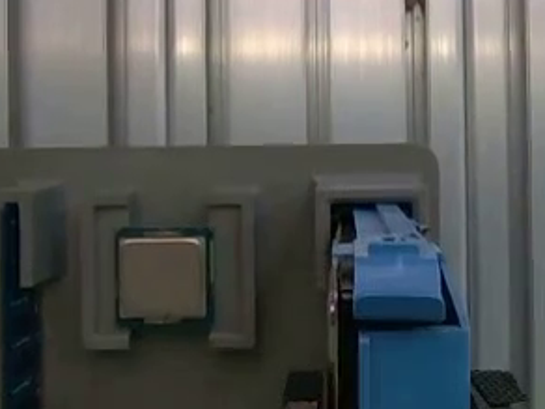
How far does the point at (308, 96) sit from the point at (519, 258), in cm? It's about 10.7 cm.
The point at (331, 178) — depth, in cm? I'd estimate 27.5 cm.
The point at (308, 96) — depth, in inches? I'd say 11.6 in.
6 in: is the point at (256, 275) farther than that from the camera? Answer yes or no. yes
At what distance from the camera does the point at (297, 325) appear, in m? Depth: 0.291 m.
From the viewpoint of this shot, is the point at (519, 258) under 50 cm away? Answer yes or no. yes
